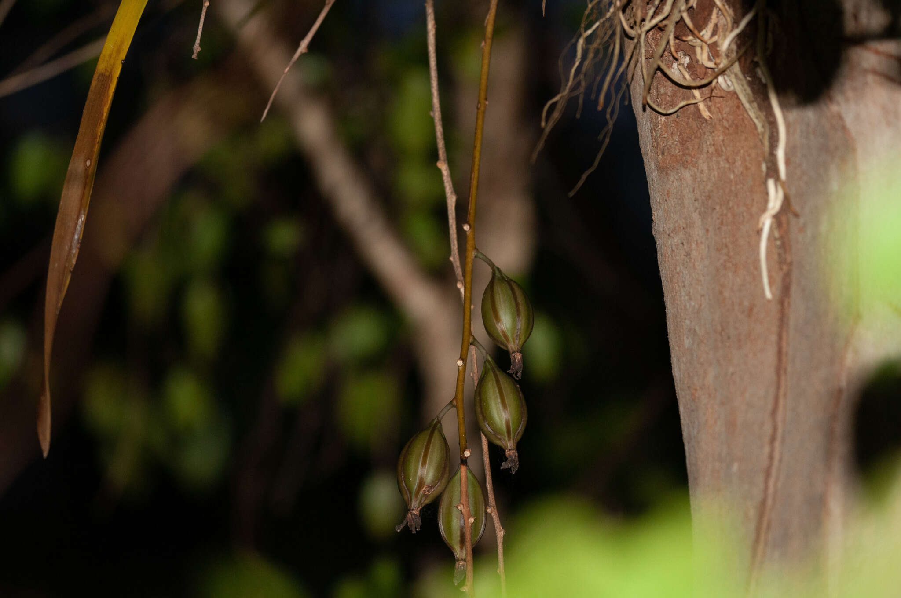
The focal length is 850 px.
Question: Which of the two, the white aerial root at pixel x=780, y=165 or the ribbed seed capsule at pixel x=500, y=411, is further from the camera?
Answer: the ribbed seed capsule

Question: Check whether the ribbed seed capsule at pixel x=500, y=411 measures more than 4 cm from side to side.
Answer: no

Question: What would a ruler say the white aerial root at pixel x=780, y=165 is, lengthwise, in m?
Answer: approx. 0.08 m

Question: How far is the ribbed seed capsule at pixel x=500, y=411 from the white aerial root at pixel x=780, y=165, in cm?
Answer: approx. 12 cm

